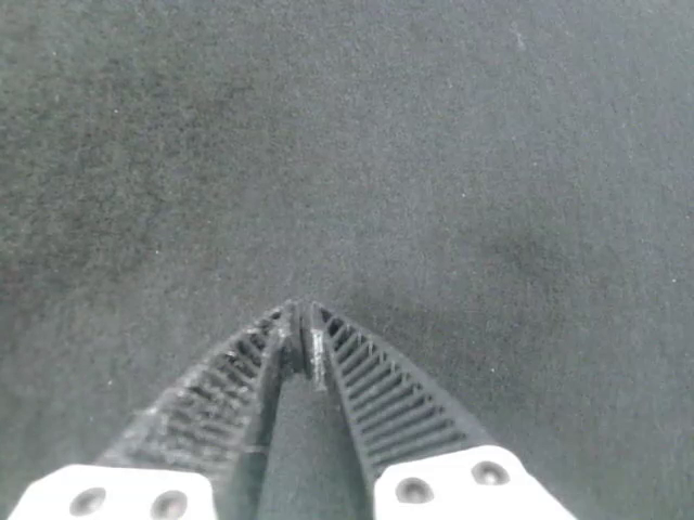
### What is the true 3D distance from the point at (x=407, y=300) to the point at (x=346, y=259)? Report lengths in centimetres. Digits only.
3

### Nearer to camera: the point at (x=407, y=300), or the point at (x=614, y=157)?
point at (x=407, y=300)

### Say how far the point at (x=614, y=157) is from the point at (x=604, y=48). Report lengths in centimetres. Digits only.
6

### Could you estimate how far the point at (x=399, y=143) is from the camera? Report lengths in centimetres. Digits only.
20

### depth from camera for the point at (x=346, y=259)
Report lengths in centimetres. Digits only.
18

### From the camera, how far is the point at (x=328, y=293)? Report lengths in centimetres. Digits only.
18

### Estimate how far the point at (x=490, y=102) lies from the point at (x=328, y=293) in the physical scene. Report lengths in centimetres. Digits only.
12

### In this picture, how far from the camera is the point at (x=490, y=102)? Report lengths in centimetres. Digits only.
22

